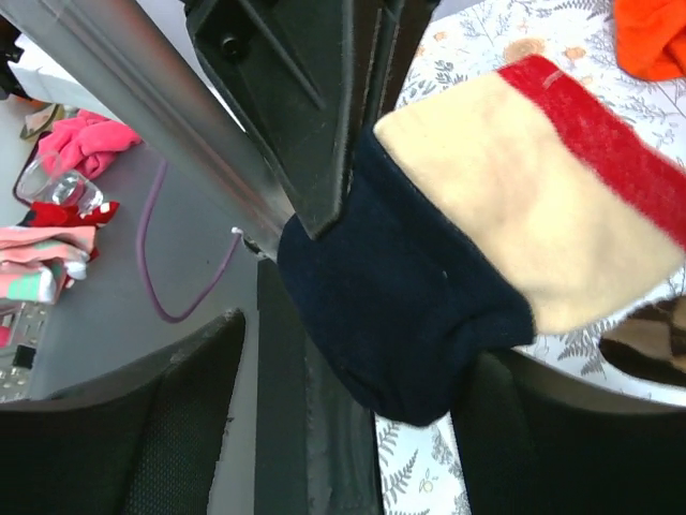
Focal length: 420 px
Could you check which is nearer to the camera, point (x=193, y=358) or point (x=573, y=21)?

point (x=193, y=358)

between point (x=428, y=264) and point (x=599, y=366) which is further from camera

point (x=599, y=366)

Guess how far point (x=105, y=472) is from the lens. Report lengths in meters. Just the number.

0.065

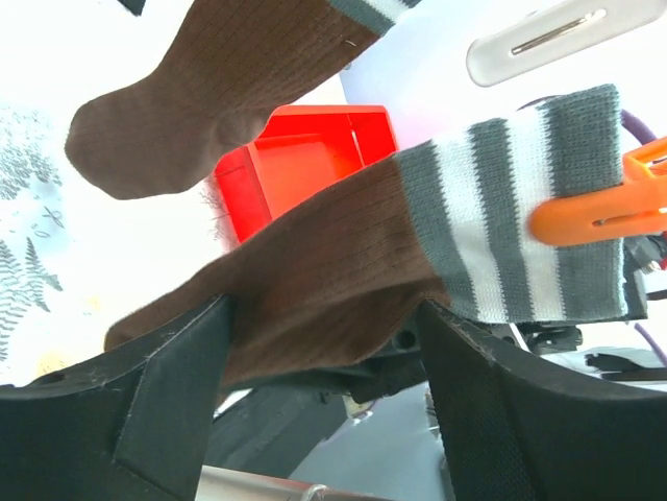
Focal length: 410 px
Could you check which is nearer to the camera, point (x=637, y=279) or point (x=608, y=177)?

point (x=608, y=177)

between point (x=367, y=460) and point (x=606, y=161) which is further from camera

point (x=367, y=460)

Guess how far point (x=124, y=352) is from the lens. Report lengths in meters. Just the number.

0.093

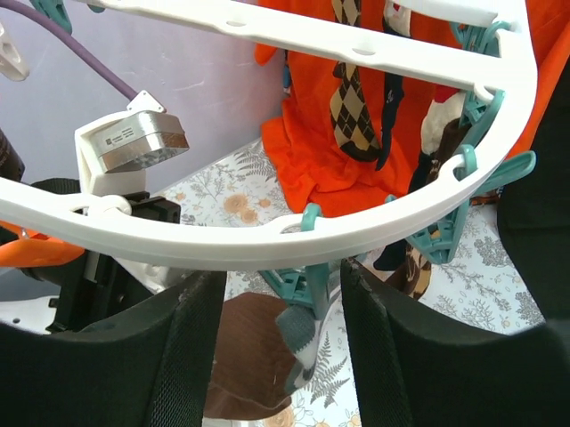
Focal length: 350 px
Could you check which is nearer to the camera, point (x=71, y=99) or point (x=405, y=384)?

point (x=405, y=384)

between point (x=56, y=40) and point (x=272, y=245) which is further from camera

point (x=56, y=40)

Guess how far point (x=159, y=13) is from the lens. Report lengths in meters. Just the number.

0.170

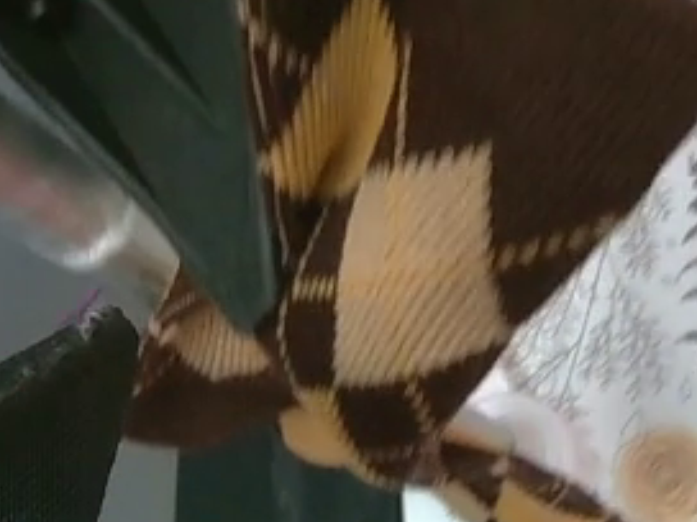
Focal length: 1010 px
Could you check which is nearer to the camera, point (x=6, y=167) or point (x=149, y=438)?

point (x=6, y=167)

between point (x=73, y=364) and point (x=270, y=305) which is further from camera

point (x=270, y=305)

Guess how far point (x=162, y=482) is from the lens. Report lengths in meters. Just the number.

0.512

